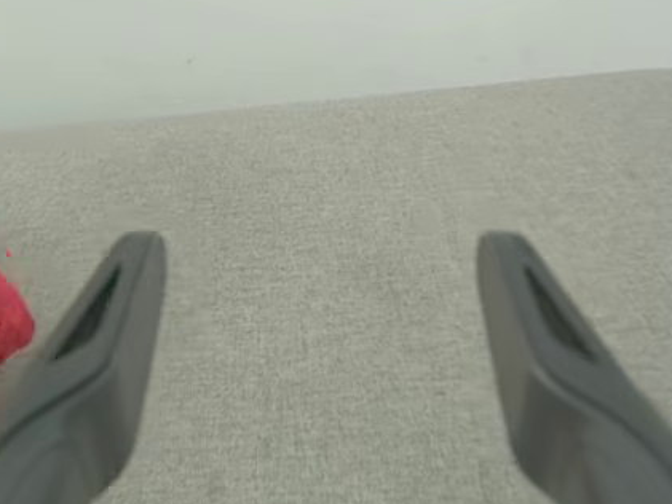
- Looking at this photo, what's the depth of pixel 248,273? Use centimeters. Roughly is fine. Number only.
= 33
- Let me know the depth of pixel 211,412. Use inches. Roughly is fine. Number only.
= 11
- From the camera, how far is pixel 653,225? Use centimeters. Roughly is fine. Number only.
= 34
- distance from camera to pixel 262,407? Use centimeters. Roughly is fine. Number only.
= 27
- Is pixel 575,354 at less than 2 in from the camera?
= No
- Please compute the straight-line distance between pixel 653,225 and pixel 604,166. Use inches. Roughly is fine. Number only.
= 2
